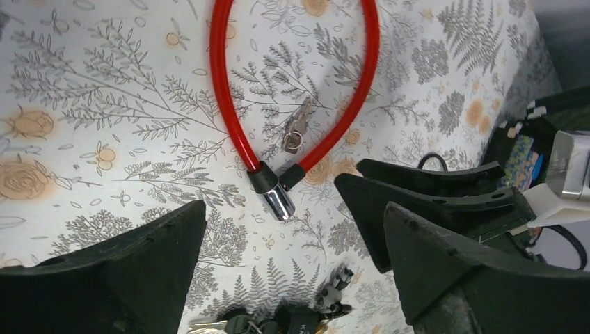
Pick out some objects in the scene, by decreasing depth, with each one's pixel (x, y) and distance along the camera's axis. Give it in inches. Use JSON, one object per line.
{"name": "bunch of keys", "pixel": [297, 126], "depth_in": 11.5}
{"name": "red cable bike lock", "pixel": [273, 188], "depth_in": 10.7}

